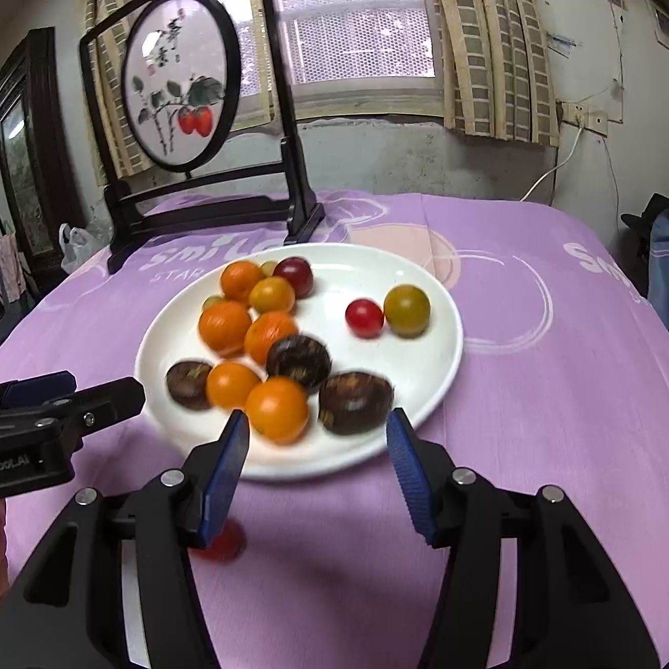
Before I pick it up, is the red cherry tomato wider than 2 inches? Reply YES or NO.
NO

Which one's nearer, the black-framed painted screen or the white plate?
the white plate

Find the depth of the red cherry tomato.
9.4 inches

